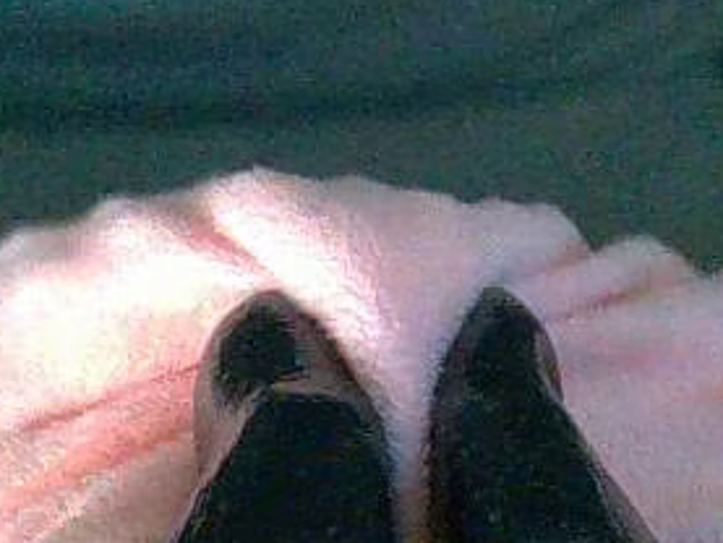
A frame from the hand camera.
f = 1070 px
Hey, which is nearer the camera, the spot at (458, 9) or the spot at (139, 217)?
spot at (139, 217)

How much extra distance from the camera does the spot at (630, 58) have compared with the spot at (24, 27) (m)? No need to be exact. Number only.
0.10

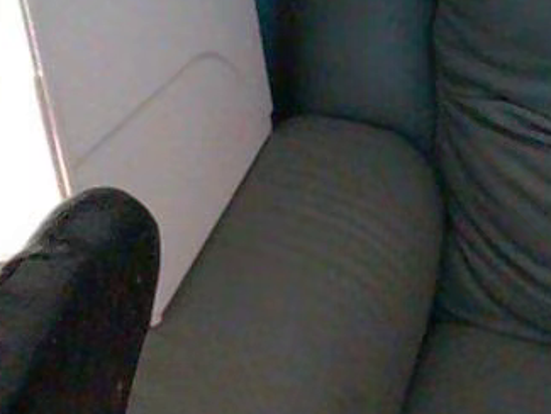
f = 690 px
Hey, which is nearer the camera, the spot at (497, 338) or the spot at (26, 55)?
spot at (26, 55)

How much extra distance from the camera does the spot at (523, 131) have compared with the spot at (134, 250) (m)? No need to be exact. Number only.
0.46

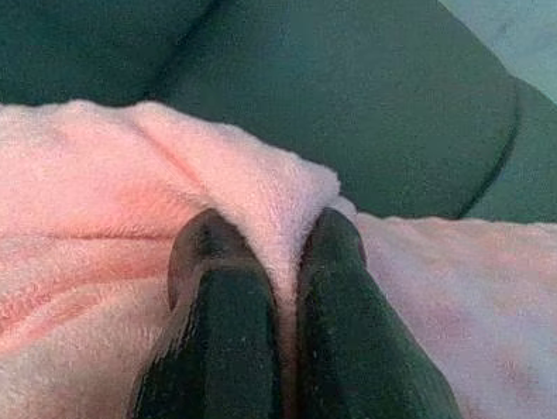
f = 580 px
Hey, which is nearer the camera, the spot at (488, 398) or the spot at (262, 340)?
spot at (262, 340)

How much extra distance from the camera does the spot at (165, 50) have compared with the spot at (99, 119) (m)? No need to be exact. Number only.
0.45

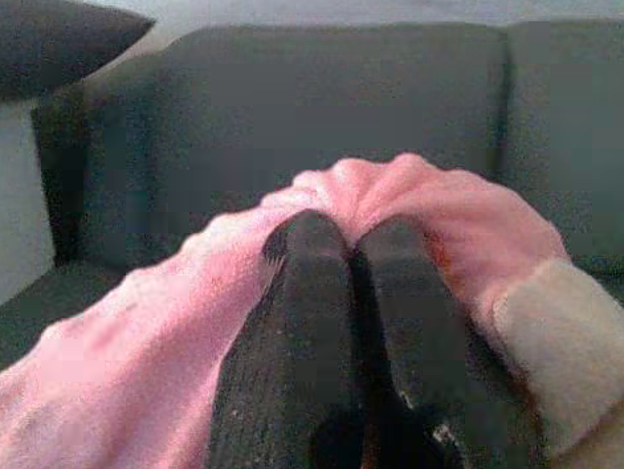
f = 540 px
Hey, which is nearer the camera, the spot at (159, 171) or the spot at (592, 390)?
spot at (592, 390)

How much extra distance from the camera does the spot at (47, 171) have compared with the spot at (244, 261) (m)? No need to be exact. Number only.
0.71

